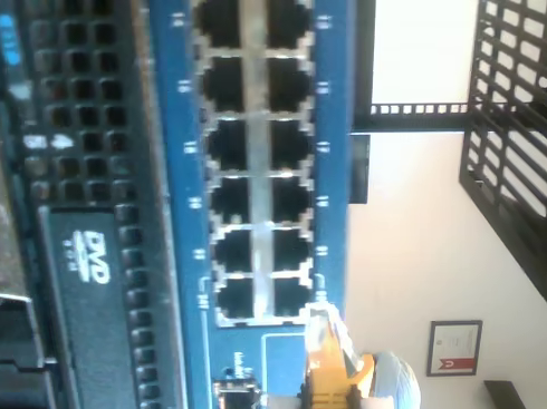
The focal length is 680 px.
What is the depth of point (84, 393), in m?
0.177
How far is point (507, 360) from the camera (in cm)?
435.4
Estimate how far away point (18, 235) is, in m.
0.154
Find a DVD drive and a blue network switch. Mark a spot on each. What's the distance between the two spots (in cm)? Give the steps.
DVD drive: pixel (89, 269), depth ≈ 16.0 cm
Blue network switch: pixel (256, 167), depth ≈ 16.5 cm
Offset across the image ≈ 4.6 cm
Depth offset = 16.5 − 16.0 = 0.5 cm
Distance = √(offset across the image² + depth offset²) = √(4.6² + 0.5²) = 4.6 cm
